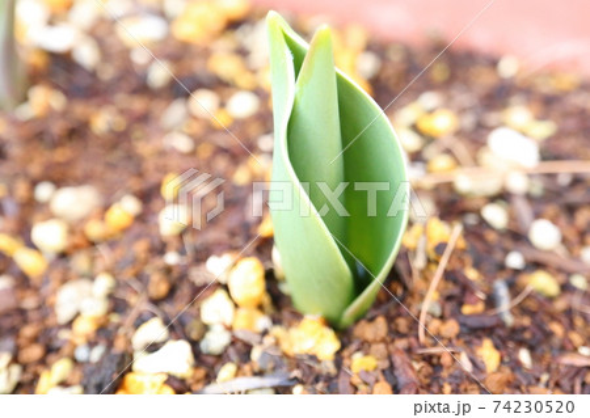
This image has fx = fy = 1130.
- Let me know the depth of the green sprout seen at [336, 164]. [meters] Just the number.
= 0.205
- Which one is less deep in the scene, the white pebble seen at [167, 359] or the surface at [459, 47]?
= white pebble seen at [167, 359]
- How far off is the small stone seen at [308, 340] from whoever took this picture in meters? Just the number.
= 0.219
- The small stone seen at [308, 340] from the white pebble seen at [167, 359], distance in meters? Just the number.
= 0.028
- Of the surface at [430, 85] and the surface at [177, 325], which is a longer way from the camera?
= surface at [430, 85]
